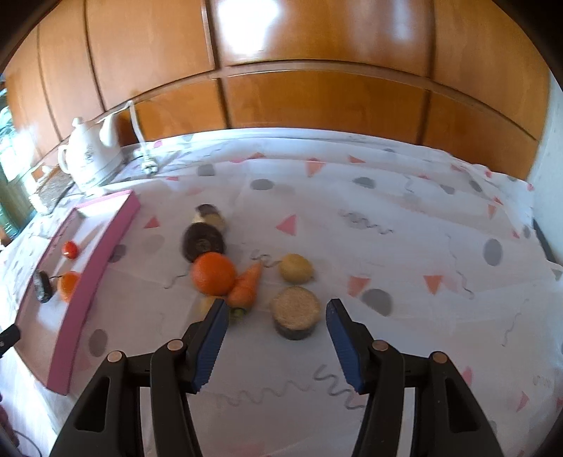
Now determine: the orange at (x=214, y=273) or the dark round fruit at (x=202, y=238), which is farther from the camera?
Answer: The dark round fruit.
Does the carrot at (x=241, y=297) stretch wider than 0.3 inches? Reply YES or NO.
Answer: YES.
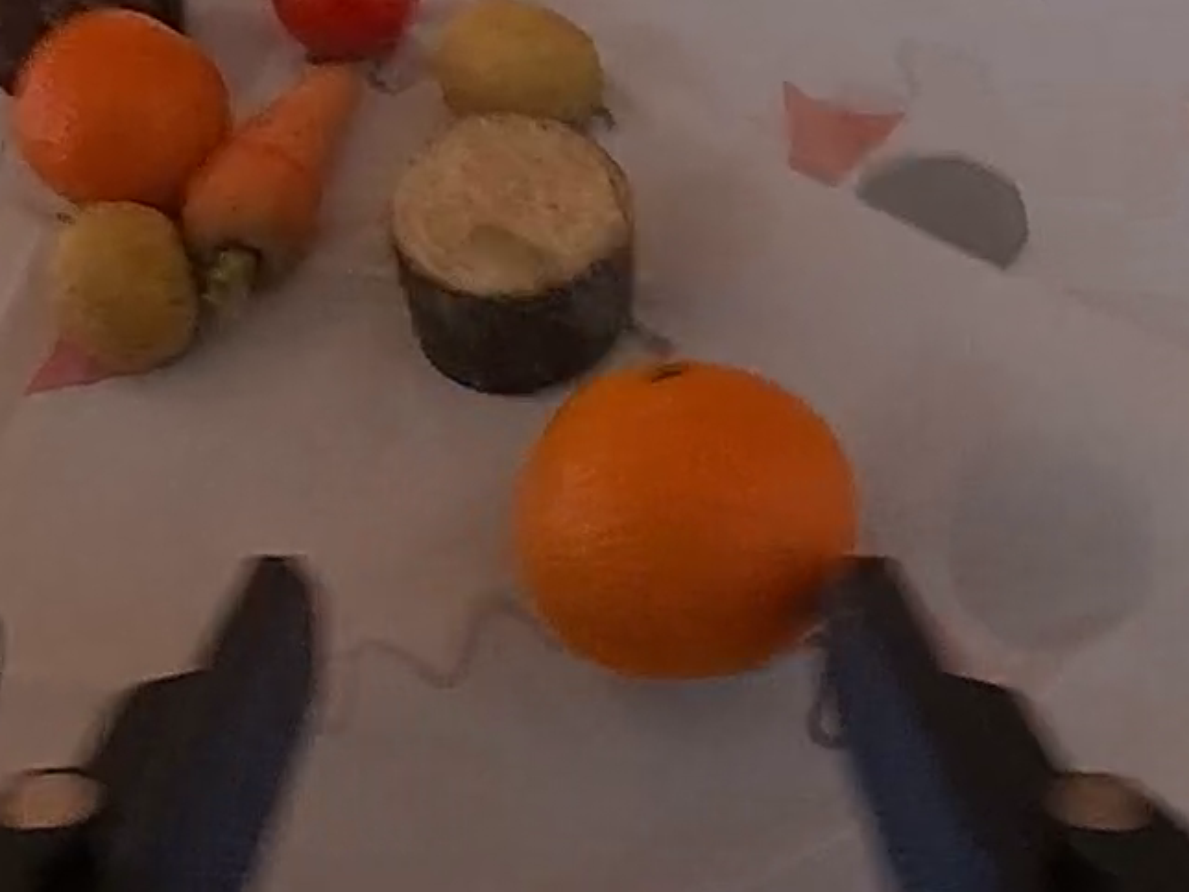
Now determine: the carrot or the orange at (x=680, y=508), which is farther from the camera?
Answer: The carrot.
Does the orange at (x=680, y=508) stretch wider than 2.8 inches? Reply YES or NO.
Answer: NO.
